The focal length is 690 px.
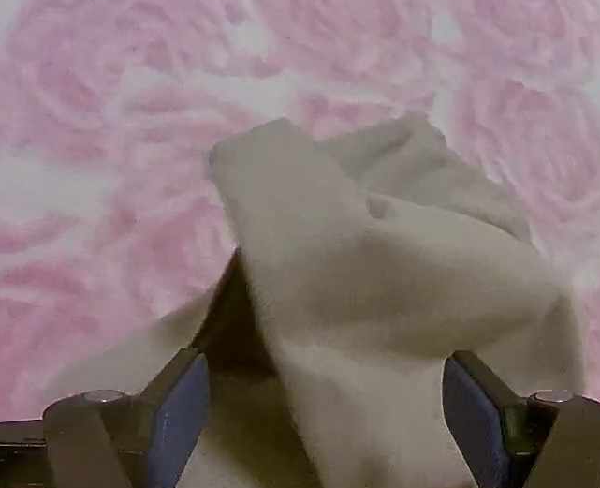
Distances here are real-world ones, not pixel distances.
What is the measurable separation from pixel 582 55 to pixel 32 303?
35.6 centimetres

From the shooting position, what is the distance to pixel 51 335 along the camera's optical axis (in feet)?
0.89

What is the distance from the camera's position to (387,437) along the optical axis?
18.6 cm

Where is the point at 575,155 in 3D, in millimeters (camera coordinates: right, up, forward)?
(156, 49, 379)

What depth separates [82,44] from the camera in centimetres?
33.6

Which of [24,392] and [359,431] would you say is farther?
[24,392]

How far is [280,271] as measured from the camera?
0.18 metres

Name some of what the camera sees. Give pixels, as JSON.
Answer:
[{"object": "crumpled grey garment", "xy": [374, 290]}]

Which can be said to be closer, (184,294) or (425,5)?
(184,294)

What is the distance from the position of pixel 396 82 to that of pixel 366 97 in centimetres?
2.3

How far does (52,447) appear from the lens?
83mm

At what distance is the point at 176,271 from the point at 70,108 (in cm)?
9.6

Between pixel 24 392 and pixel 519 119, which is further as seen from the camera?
pixel 519 119

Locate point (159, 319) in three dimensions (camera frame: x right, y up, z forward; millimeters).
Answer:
(-57, -31, 285)

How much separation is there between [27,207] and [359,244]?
0.17 m

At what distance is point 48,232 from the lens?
0.948 ft

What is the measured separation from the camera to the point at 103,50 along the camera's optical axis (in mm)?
337

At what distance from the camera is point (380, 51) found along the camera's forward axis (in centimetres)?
37.7
